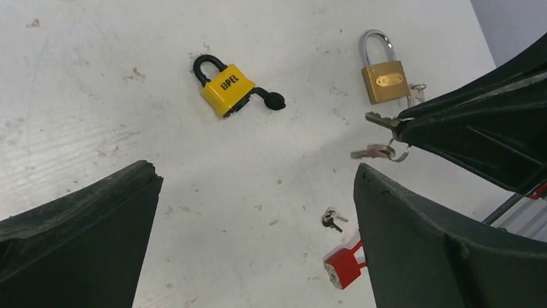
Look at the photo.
Lateral shift needed to align the end effector with the yellow padlock @ (227, 88), in centimeters? Round it. Write numbers in words.
=> left: three centimetres
how much further does the gripper need to advance to be level with the yellow padlock @ (227, 88)
Answer in centimeters. Round it. Write numbers in words.
=> eighteen centimetres
